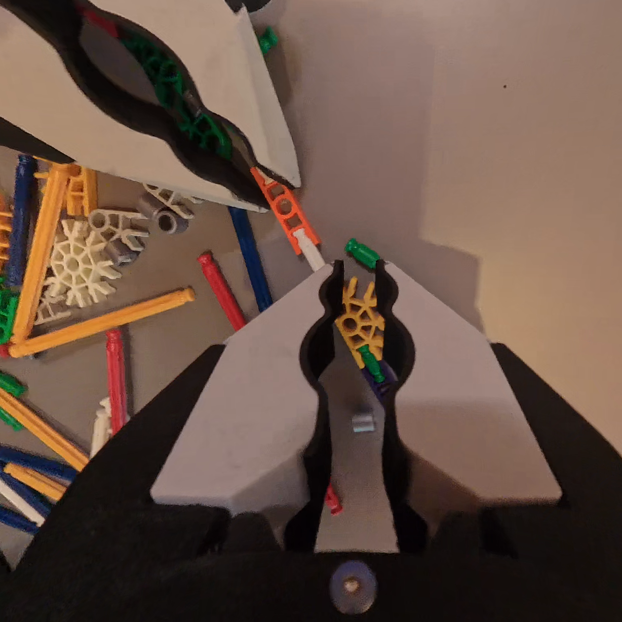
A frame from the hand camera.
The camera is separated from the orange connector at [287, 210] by 7 in.
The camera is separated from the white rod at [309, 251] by 6 in.
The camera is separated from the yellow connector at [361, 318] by 7 in.
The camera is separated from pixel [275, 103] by 5 in.
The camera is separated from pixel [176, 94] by 6 in.
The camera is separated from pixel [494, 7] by 5 in.
